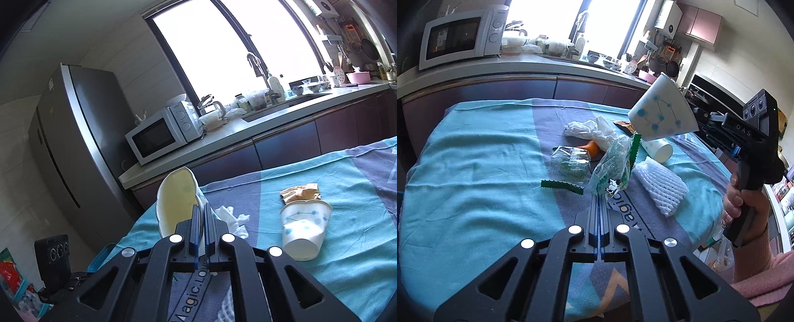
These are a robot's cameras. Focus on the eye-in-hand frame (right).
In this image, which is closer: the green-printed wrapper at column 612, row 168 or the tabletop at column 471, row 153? The green-printed wrapper
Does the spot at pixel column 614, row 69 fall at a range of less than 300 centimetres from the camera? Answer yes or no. Yes
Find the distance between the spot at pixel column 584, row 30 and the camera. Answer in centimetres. 72.1 centimetres
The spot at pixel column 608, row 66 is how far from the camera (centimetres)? 121.6 centimetres
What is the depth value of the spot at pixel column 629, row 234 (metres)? 0.073 metres
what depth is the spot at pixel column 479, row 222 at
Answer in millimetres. 117 millimetres
